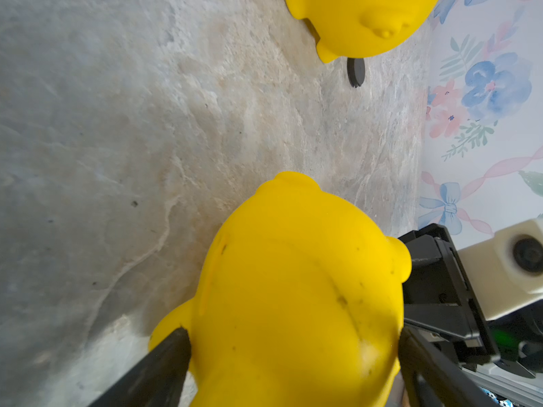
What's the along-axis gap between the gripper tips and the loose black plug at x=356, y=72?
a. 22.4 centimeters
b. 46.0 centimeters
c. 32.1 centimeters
a

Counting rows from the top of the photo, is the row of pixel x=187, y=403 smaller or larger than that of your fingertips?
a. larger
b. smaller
a

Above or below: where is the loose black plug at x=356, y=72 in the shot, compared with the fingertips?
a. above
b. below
a

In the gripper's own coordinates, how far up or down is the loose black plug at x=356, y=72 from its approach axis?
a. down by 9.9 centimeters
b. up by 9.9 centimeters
b

